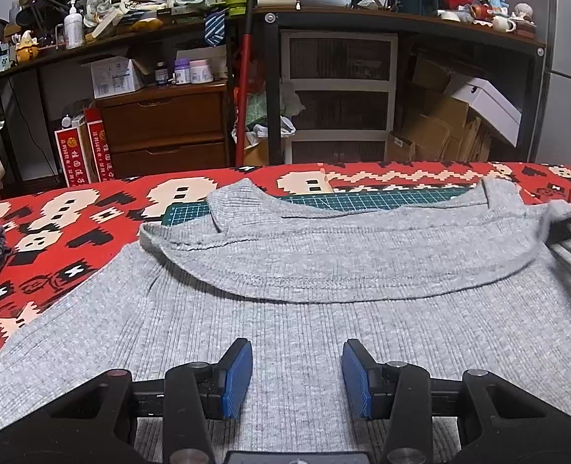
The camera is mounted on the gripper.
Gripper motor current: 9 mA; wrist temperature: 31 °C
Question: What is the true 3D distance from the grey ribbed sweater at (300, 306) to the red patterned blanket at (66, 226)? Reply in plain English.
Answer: Somewhere around 24.7 cm.

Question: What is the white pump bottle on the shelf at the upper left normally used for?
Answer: It is normally used to dispense a liquid such as soap or lotion by pressing the pump.

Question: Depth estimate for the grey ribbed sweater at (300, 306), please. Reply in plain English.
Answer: 19.3 cm or so.

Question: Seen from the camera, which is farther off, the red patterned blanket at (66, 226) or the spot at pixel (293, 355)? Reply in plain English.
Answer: Looks like the red patterned blanket at (66, 226).

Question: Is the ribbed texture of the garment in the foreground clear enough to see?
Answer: Yes, the fine ribbed lines in the fabric are clearly visible.

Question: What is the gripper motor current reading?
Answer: 9 mA

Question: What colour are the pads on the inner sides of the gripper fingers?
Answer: The pads are blue.

